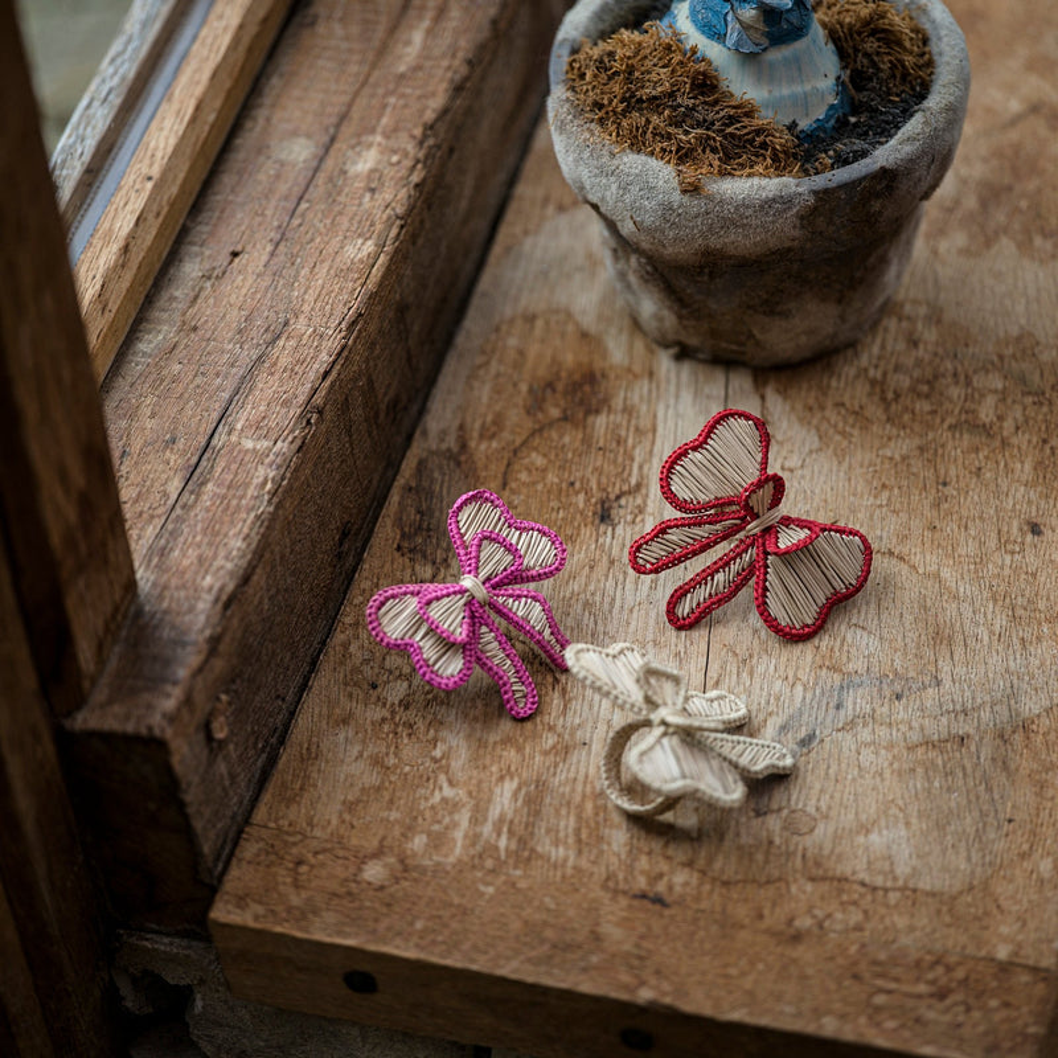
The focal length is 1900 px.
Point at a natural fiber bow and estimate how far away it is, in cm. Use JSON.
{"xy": [747, 536], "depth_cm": 55.0}
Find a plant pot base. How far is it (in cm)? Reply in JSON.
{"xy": [762, 300], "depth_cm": 58.4}
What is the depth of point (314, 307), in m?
0.560
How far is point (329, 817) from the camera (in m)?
0.513
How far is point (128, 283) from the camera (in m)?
0.551
